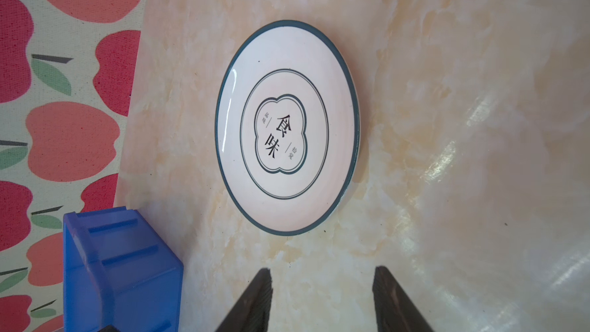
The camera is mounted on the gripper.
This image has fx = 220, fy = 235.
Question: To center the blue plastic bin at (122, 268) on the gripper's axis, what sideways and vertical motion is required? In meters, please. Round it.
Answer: In the gripper frame, pointing the fingers straight at the blue plastic bin at (122, 268) calls for a shift of 0.28 metres to the left and 0.19 metres down.

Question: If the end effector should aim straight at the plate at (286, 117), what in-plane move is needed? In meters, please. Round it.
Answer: 0.03 metres to the left and 0.02 metres up, then it's aligned.

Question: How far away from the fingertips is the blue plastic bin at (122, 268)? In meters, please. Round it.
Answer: Distance is 0.37 metres.

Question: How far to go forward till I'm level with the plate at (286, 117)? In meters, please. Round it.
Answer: 0.14 metres in the pointing direction.

